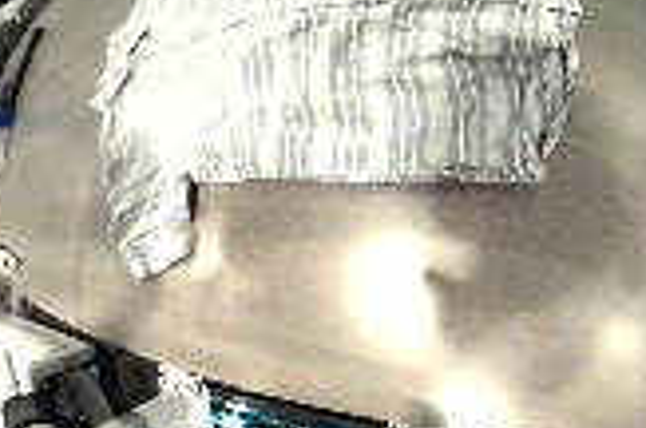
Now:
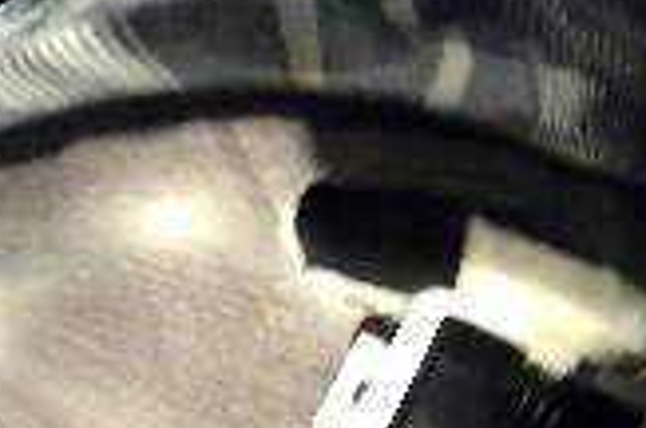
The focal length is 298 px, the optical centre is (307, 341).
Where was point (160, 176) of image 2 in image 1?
[371, 193]
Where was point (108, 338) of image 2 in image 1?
[338, 241]
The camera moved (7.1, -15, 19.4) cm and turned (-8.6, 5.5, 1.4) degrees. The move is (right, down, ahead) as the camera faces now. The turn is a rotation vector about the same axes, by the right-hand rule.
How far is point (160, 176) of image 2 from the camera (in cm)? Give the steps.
In image 1: (371, 193)
Lens distortion: too large to triangulate
Estimated depth ≈ 6.4 cm
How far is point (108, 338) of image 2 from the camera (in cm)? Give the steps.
In image 1: (338, 241)
Lens distortion: too large to triangulate
Estimated depth ≈ 9.4 cm
